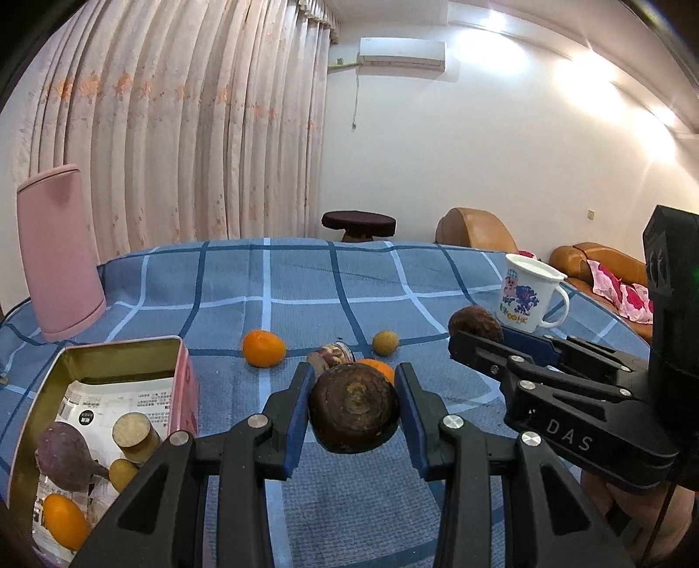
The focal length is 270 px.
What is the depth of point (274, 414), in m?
0.081
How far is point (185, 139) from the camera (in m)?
0.914
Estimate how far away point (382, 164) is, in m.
2.312
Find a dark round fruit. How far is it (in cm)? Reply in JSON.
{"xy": [353, 403], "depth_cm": 10.0}
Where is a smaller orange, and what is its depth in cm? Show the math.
Location: (263, 350)
Edge pixels: (259, 367), (268, 331)
Apparent span = sqrt((268 - 259)^2 + (367 - 331)^2) = 37 px
Physical span ≈ 3.4 cm
Depth = focal length * physical span / apparent span = 270 * 3.4 / 37 = 24.8 cm
